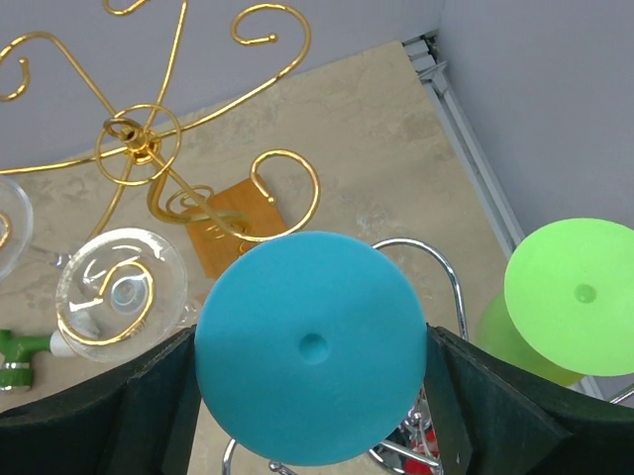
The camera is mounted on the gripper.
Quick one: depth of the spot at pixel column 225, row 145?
About 62.8 cm from the camera.
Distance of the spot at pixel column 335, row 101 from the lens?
Somewhere near 63.0 cm.
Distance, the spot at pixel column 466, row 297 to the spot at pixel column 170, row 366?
Roughly 48.1 cm in a straight line.
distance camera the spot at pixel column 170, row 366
The depth is 10.8 cm.
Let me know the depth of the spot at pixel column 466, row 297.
Around 53.3 cm.
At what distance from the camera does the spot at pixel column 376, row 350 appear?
Its depth is about 12.8 cm.
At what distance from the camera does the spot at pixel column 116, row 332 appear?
21.5 cm or so.
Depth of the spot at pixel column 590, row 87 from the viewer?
Estimated at 39.1 cm.
